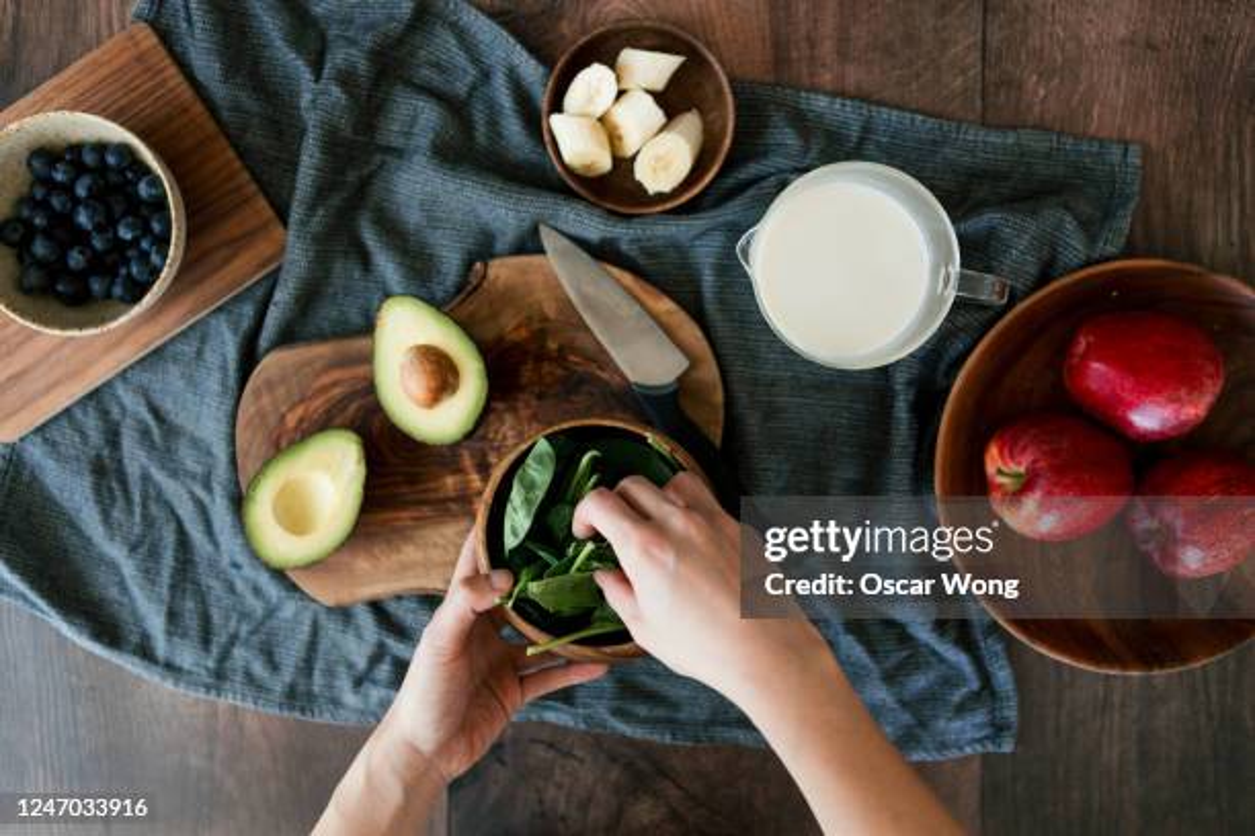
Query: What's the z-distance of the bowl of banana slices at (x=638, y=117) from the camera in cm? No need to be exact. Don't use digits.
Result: Ninety-nine centimetres.
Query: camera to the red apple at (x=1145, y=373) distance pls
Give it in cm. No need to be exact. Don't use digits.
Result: Ninety-three centimetres.
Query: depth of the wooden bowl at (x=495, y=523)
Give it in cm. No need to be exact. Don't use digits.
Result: Ninety-three centimetres.
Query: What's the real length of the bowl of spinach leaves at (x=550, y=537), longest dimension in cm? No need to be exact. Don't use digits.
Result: Thirteen centimetres.
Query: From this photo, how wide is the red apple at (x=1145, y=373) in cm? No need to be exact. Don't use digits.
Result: Eight centimetres.
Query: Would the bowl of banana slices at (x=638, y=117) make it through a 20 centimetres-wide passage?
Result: Yep.
